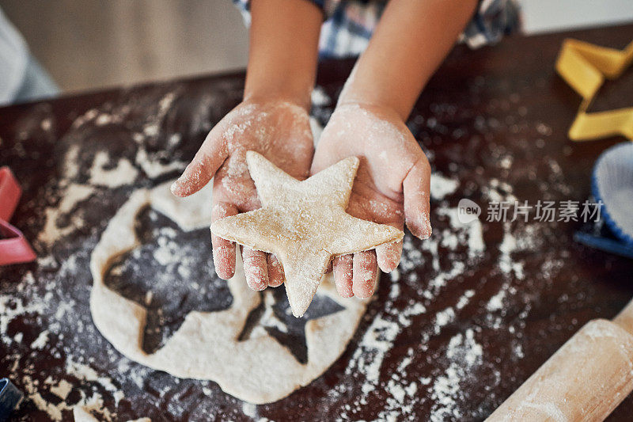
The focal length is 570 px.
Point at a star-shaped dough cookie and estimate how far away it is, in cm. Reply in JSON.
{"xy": [303, 224], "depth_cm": 36.9}
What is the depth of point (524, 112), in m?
0.548
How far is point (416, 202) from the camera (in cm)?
36.9
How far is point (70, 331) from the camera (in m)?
0.415
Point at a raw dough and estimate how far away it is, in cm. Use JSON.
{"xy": [211, 329], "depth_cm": 41.6}
